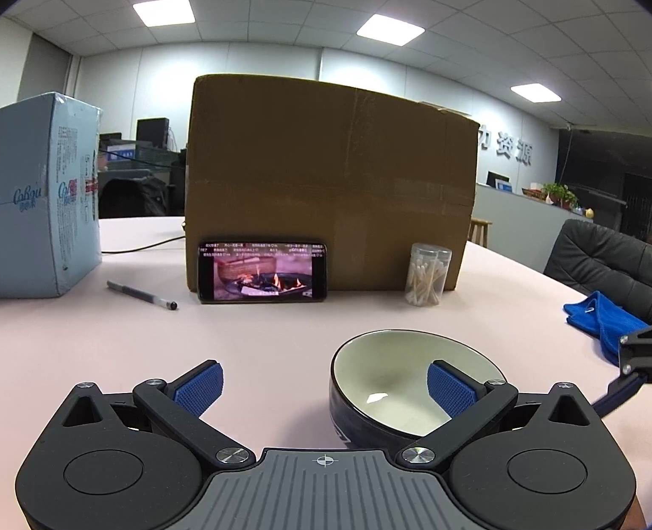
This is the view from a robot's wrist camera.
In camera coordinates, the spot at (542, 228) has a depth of 114.4 inches.
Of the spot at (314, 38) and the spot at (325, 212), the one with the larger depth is the spot at (314, 38).
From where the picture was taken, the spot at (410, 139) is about 16.0 inches away.
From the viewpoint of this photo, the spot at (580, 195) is 161.1 inches away.
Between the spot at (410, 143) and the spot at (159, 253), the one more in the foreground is the spot at (410, 143).
